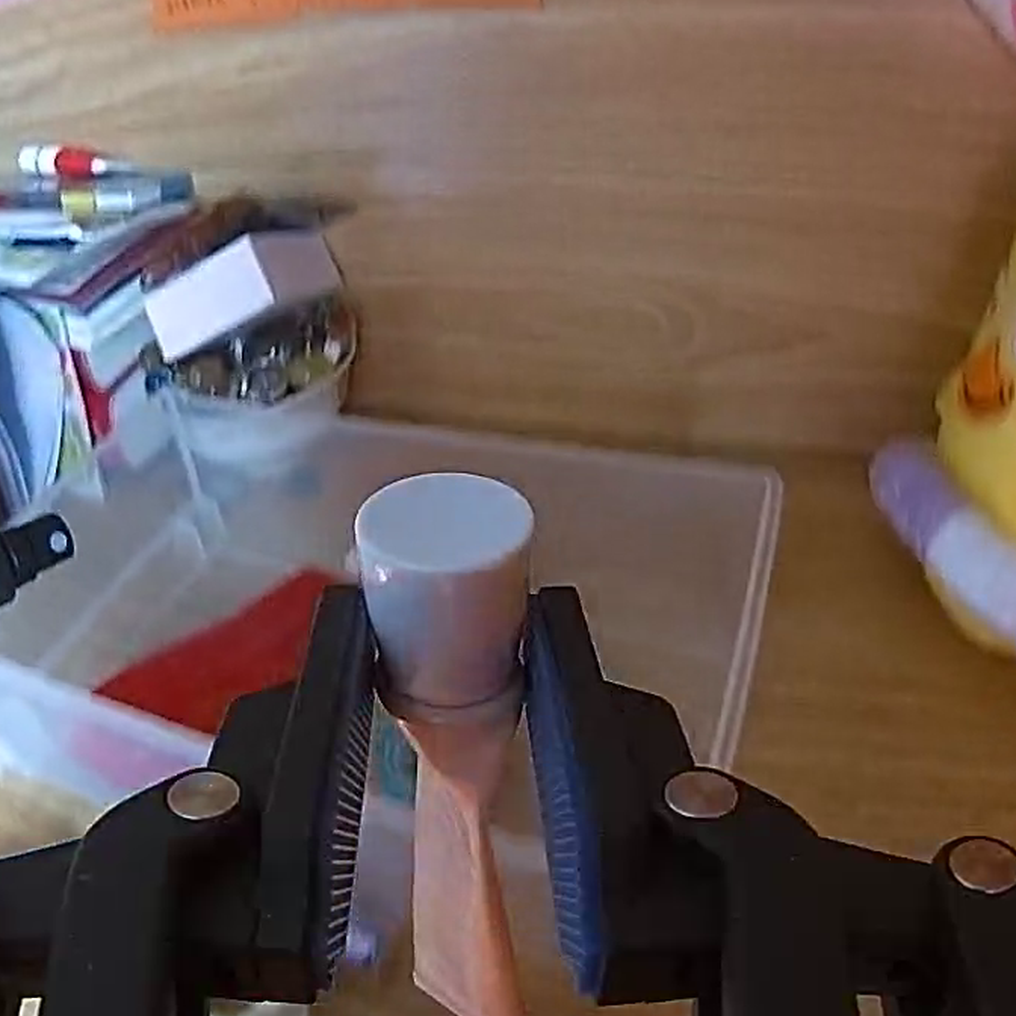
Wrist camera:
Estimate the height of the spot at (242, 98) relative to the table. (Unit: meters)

The spot at (242, 98) is 0.173 meters above the table.

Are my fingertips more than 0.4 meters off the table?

No.

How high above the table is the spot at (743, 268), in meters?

Measured up from the table, the spot at (743, 268) is at 0.091 meters.

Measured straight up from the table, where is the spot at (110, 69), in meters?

The spot at (110, 69) is 0.196 meters above the table.

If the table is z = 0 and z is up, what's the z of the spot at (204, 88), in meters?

Relative to the table, the height of the spot at (204, 88) is 0.180 meters.

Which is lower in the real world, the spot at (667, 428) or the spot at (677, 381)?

Of the spot at (667, 428) and the spot at (677, 381), the spot at (667, 428) is lower.

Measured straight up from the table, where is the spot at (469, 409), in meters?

The spot at (469, 409) is 0.000 meters above the table.

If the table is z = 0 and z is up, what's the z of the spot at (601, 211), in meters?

Measured up from the table, the spot at (601, 211) is at 0.114 meters.

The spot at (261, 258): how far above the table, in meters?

The spot at (261, 258) is 0.112 meters above the table.

